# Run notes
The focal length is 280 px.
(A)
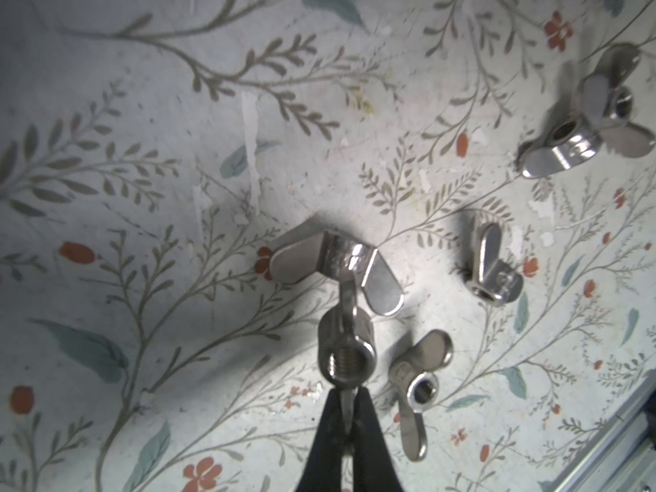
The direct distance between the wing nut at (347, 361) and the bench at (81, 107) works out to 0.111 m.
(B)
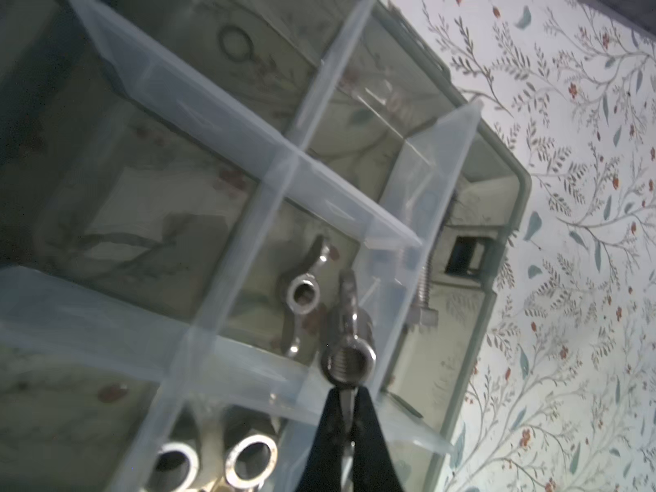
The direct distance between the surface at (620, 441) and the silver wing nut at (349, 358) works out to 0.481 m.
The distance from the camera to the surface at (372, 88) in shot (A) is 0.115 m.
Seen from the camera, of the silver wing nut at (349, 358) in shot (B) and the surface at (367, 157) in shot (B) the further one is the surface at (367, 157) in shot (B).
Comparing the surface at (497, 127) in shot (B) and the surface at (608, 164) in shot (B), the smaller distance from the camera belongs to the surface at (497, 127) in shot (B).
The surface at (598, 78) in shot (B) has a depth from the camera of 0.279 m.
